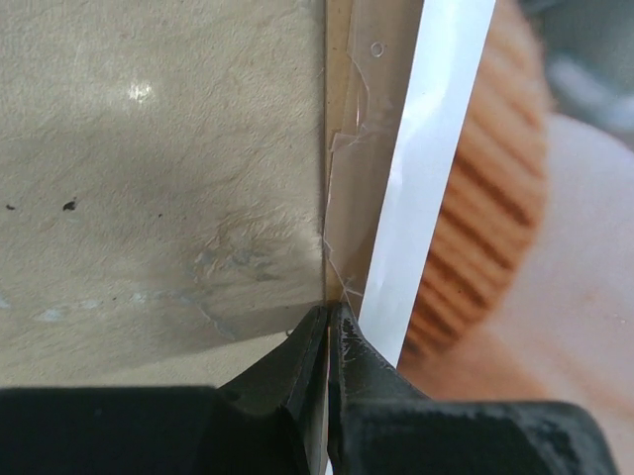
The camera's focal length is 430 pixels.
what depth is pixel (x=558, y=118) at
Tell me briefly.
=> Looks like 12.7 centimetres.
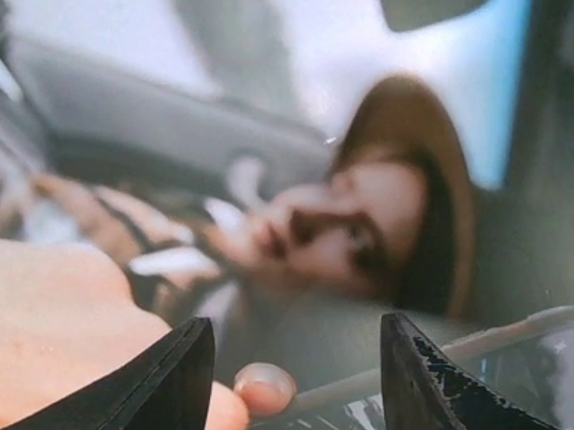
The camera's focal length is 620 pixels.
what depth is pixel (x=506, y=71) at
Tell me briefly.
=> Looks like 13.5 centimetres.
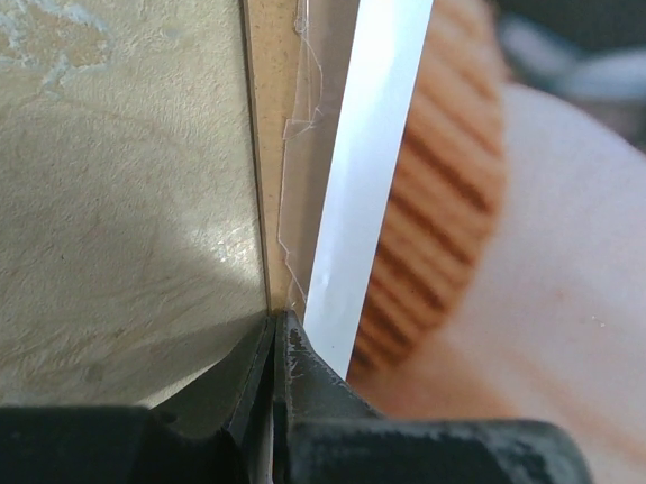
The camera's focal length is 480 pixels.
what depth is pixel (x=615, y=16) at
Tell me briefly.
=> Looks like 13.6 centimetres.
